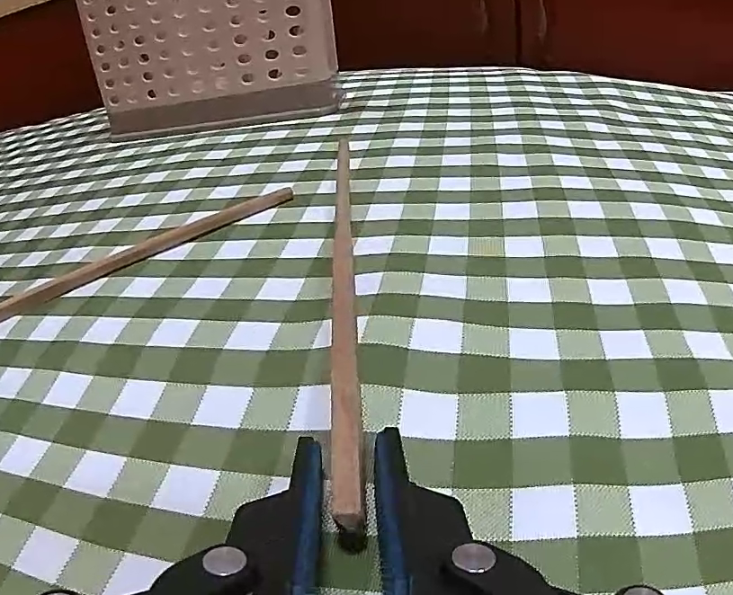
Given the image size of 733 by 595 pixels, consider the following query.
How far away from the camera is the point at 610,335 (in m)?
0.159

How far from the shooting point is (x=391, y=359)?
15.6cm

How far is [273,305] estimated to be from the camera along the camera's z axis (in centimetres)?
18.8

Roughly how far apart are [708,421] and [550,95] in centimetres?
30.6

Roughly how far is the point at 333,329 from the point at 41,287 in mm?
136

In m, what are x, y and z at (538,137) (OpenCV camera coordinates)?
(0.098, -0.092, 0.296)

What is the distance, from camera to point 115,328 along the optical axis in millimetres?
183

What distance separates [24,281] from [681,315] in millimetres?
271

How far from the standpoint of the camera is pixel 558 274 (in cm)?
18.7

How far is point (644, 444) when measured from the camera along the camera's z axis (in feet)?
0.407

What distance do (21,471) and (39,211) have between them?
0.719ft

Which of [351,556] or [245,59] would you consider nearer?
[351,556]

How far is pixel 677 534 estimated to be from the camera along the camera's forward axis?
0.102 meters

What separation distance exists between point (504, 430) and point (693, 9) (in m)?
0.587

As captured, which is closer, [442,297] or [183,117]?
[442,297]

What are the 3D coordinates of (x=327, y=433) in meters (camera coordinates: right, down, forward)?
(-0.010, 0.035, 0.139)

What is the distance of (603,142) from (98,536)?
12.04 inches

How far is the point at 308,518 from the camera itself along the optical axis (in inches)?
3.63

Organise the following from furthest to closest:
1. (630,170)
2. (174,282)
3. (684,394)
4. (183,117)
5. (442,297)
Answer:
(183,117), (630,170), (174,282), (442,297), (684,394)

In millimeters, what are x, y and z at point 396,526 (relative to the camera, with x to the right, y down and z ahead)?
(5, 39, 88)

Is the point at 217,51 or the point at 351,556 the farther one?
the point at 217,51

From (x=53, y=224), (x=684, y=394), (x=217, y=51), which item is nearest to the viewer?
(x=684, y=394)

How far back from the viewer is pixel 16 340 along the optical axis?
0.607 ft
